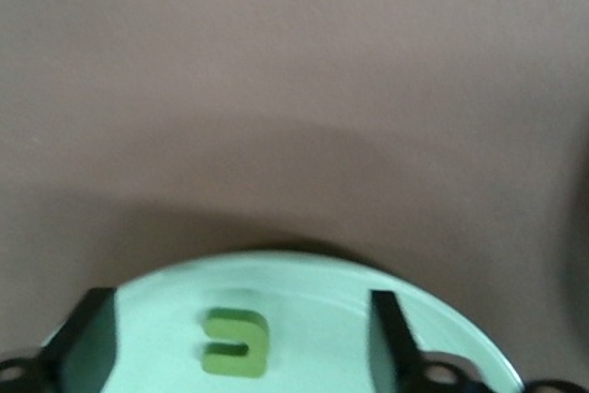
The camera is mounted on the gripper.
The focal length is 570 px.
Prompt: Quick one: fingertip distance to the small green letter? (Unit: mm) Digits only.
Response: 43

